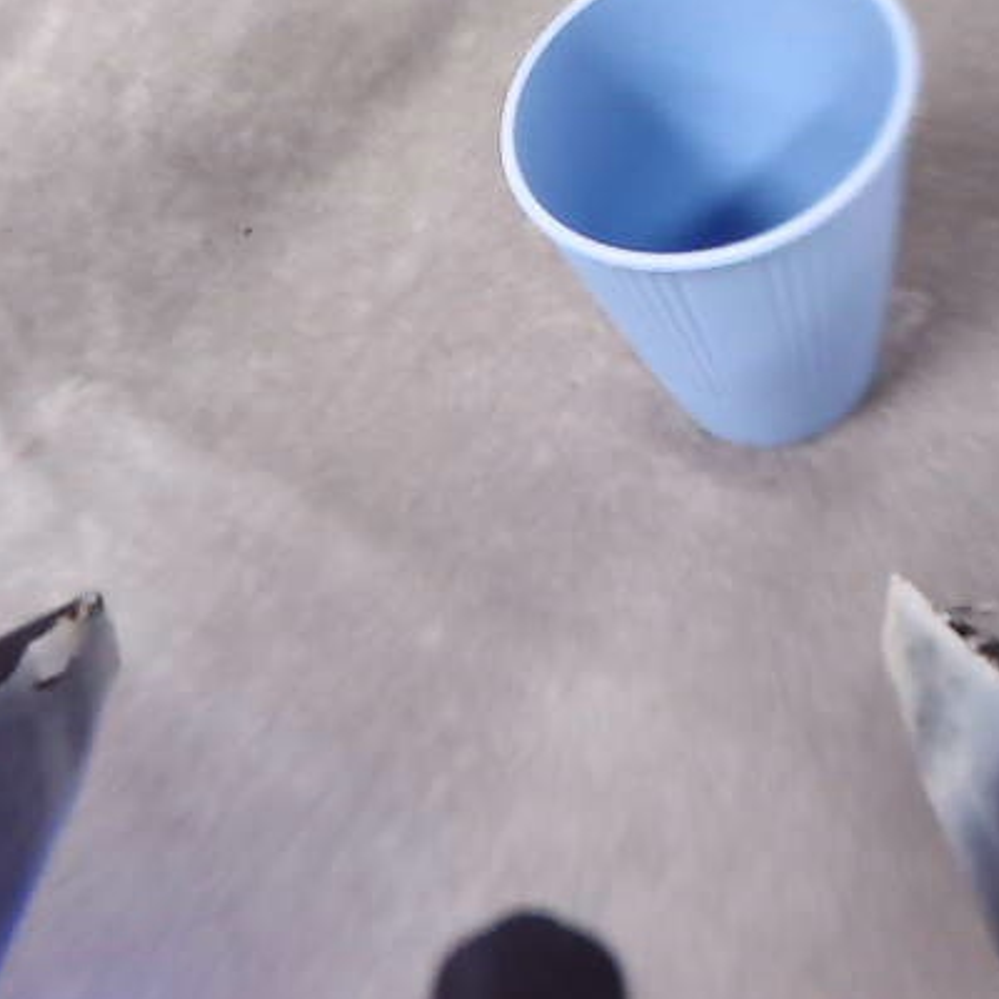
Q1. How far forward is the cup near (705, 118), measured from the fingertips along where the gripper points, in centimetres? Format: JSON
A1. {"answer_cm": 17.0}

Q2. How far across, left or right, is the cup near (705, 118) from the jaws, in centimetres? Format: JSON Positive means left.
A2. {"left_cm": -4.8}

